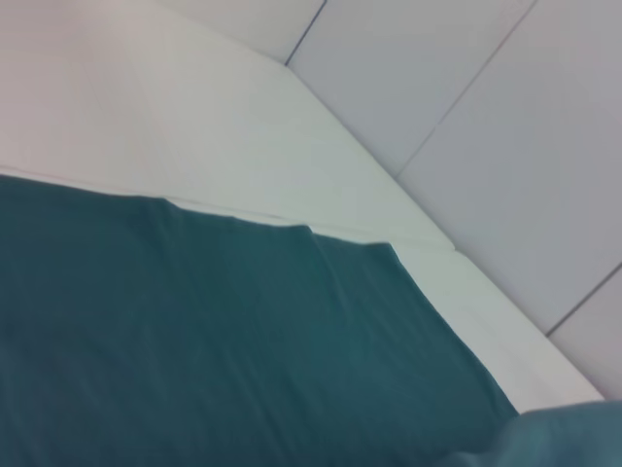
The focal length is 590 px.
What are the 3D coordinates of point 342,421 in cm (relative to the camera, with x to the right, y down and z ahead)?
(2.8, 13.6, 44.0)

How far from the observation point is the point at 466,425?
1.780 feet

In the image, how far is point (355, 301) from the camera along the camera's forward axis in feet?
1.977

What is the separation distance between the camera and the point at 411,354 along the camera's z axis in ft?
1.917

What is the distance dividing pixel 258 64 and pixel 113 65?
498mm

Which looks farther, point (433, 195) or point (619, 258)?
point (433, 195)

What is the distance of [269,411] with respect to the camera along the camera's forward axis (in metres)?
0.397

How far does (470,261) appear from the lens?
3.291 ft

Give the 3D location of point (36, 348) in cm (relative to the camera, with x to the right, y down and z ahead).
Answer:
(-14.6, 6.1, 32.5)

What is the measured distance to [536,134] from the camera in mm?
972

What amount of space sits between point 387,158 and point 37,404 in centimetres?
92.9

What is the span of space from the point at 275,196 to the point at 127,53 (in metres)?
0.285

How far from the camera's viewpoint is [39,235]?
39.4cm

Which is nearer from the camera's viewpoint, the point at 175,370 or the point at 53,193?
the point at 175,370

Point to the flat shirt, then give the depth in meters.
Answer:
(194,340), 0.404 meters

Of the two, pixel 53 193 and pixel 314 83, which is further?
pixel 314 83

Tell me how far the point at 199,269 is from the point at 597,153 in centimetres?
70.1

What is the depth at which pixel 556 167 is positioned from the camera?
94.7 cm
